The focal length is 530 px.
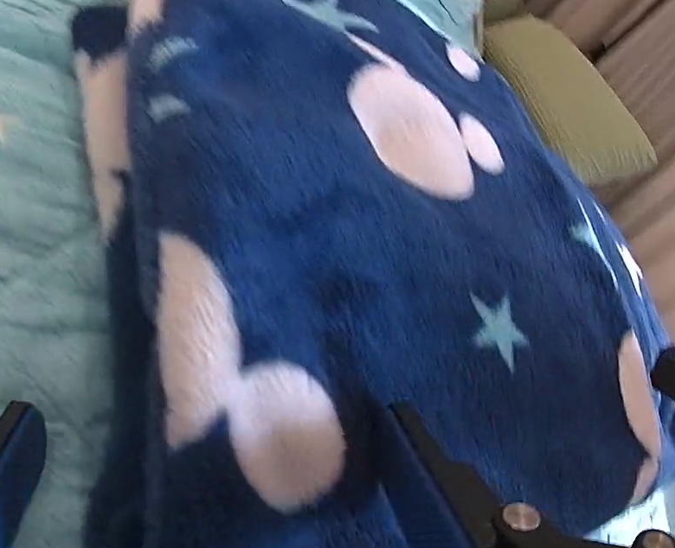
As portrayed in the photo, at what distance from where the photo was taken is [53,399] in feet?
0.35

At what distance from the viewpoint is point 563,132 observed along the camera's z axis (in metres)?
1.10

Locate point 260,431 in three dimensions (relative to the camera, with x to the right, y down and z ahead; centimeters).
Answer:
(-1.4, 3.0, 9.8)

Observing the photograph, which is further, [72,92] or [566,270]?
[566,270]

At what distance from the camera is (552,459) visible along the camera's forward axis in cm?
15.4

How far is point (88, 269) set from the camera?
12.9cm

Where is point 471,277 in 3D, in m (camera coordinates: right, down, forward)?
(0.041, 0.001, 0.160)

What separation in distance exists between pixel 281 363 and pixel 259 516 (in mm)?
32

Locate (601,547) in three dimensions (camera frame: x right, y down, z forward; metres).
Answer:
(0.049, 0.045, 0.075)

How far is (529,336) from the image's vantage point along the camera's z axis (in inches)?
6.62

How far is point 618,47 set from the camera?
126.5 cm

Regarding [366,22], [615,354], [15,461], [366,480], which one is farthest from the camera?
[366,22]

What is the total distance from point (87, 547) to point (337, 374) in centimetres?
6.7

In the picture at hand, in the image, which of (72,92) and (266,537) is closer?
(266,537)

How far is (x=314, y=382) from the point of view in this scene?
112 millimetres

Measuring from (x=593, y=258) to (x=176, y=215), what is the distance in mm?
200

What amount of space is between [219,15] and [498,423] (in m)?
0.15

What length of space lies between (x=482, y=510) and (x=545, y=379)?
0.09 meters

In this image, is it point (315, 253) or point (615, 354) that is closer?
point (315, 253)

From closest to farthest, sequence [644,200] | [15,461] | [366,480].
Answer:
[15,461] < [366,480] < [644,200]

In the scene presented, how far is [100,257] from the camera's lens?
5.23 inches

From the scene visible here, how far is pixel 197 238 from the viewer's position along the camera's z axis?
0.352ft

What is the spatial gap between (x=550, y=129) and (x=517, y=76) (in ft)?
0.60
